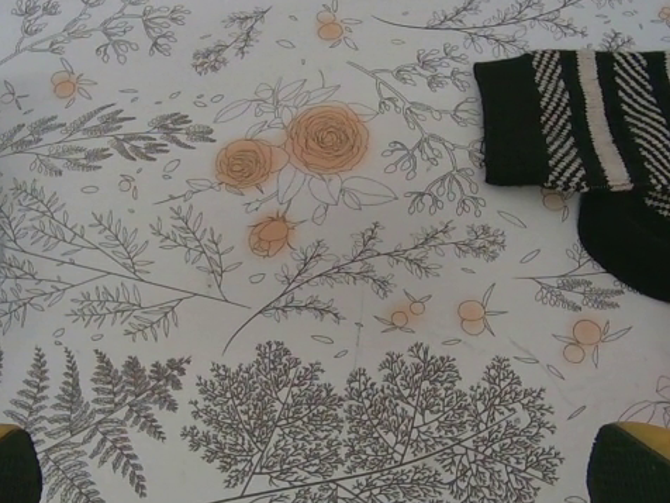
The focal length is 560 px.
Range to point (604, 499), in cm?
9.2 centimeters
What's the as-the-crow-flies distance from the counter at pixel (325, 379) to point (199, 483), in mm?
63 millimeters
